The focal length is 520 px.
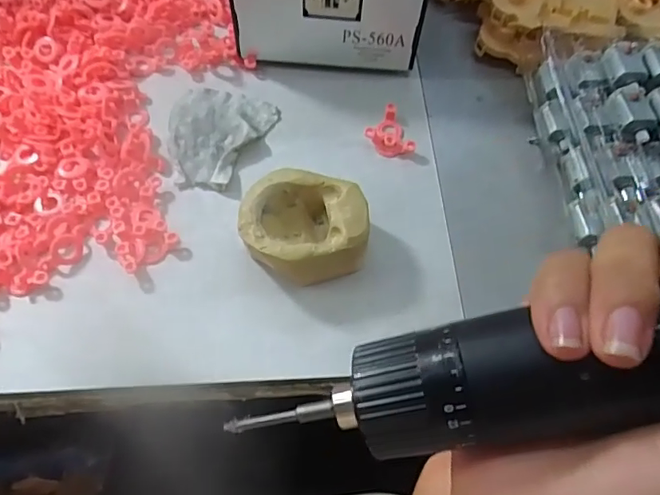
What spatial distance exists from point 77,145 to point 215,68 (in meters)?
0.112

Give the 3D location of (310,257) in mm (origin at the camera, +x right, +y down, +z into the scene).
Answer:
(-10, 5, 273)

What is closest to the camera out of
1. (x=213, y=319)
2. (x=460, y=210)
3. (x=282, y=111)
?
(x=213, y=319)

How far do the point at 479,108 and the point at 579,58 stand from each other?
2.74 inches

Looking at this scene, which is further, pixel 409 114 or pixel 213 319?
pixel 409 114

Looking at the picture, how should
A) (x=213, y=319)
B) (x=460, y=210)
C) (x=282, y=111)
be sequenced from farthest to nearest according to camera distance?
(x=282, y=111)
(x=460, y=210)
(x=213, y=319)

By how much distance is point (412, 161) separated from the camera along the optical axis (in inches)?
13.53

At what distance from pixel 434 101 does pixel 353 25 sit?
0.077 metres

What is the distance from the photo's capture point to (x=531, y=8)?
14.23 inches

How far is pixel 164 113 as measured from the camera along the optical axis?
1.169 feet

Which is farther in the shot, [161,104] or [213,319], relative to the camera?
[161,104]

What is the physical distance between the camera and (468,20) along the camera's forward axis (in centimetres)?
41.2

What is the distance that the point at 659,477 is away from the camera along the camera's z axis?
11.8cm

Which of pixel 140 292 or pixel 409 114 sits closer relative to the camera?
pixel 140 292

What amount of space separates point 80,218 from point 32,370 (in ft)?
0.297

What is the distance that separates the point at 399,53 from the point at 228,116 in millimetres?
125

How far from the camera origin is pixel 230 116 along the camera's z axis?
0.354 meters

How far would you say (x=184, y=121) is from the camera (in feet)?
1.147

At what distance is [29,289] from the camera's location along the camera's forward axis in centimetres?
29.1

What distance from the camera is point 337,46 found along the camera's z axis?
0.360 meters

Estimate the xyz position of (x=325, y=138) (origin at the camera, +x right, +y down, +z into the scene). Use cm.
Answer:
(-0.3, -7.3, 35.2)

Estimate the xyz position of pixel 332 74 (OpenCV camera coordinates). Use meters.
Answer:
(0.002, -0.126, 0.380)

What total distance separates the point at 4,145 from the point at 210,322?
0.180m
